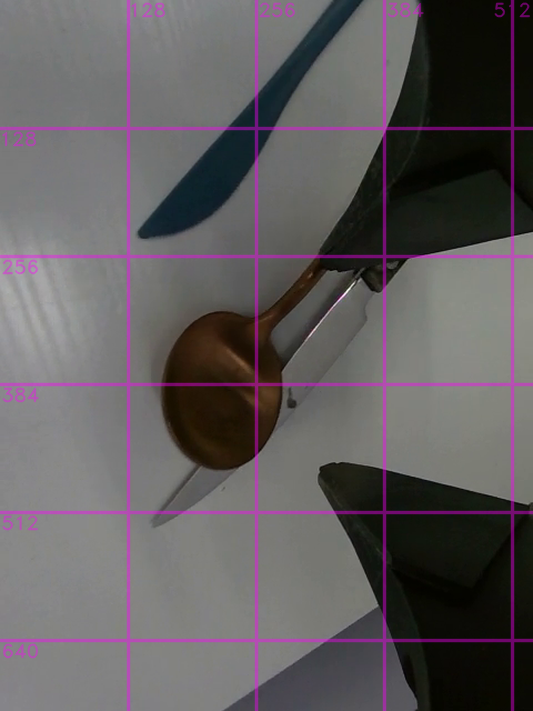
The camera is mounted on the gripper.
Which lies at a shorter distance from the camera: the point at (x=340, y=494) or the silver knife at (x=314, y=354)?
the point at (x=340, y=494)
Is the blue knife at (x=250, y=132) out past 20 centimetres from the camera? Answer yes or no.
no
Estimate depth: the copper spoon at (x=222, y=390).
about 13.3 centimetres
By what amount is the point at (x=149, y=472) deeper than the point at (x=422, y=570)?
about 7.6 centimetres
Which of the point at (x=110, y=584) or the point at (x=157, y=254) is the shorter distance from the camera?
the point at (x=157, y=254)
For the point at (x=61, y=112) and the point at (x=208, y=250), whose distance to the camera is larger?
the point at (x=208, y=250)
